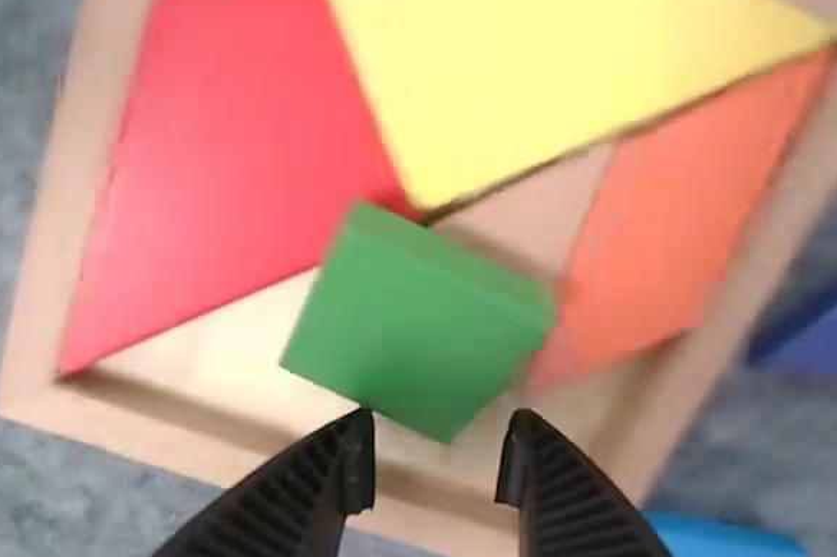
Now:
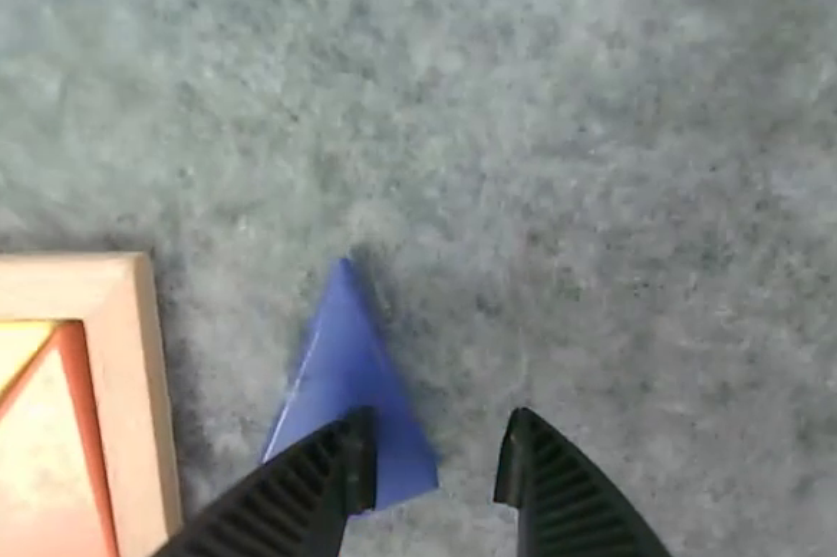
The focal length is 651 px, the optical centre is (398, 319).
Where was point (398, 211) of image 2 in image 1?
out of view
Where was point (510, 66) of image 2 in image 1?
out of view
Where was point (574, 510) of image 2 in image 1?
on the gripper
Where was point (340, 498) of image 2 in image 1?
on the gripper
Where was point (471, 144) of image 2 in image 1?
out of view
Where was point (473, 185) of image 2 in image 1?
out of view
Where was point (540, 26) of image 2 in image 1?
out of view
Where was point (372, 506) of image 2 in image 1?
on the gripper
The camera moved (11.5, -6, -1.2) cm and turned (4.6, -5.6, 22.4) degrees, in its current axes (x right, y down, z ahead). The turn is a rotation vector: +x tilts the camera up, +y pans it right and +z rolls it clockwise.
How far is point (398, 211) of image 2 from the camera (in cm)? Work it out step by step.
Same point in image 1: out of view, so can't triangulate
Estimated depth ≈ 12.1 cm
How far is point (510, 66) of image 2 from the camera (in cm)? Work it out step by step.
Same point in image 1: out of view, so can't triangulate
Estimated depth ≈ 11.7 cm
